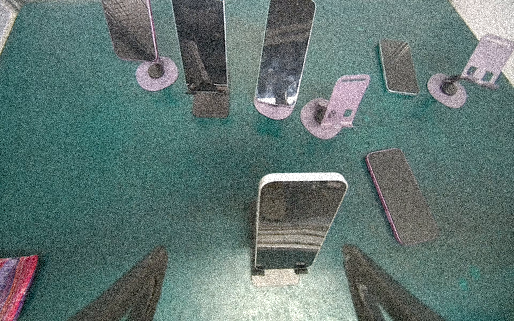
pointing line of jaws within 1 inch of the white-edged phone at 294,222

No.

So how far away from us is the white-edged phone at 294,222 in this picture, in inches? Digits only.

6.6

